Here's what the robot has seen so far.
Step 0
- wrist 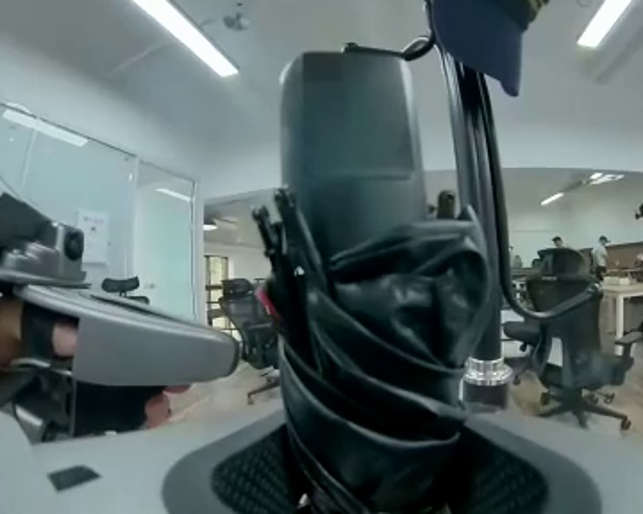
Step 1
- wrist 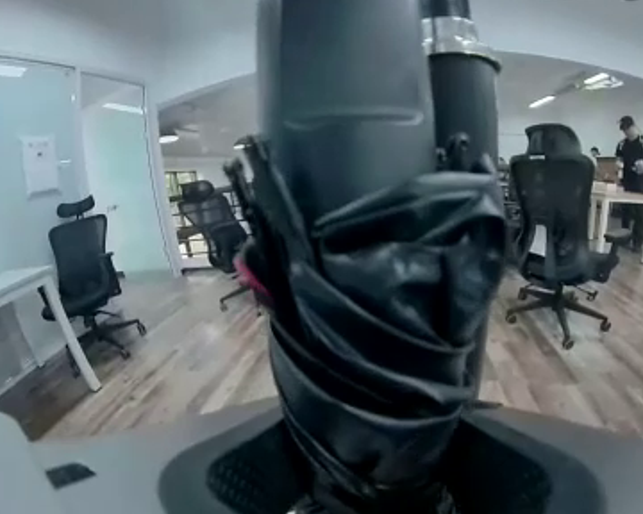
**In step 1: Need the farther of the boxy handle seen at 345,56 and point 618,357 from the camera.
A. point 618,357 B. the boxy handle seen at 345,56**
A. point 618,357

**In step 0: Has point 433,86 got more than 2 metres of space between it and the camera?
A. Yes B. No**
A. Yes

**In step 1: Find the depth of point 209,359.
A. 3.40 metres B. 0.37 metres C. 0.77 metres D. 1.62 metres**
D. 1.62 metres

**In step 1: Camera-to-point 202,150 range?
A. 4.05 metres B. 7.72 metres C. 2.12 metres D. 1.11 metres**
A. 4.05 metres

